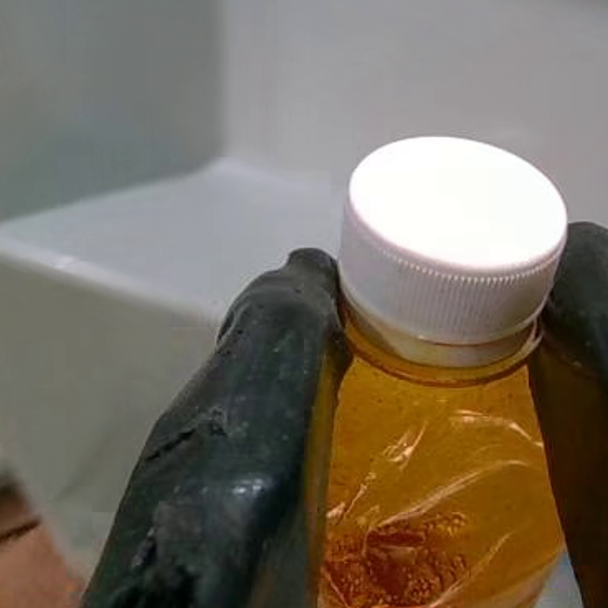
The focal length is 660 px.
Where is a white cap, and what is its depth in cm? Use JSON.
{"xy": [455, 223], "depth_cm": 7.7}
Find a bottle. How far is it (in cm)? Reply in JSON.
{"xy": [443, 541], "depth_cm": 10.3}
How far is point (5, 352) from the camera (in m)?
0.274
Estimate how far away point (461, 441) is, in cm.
9.2
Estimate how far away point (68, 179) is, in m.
0.235
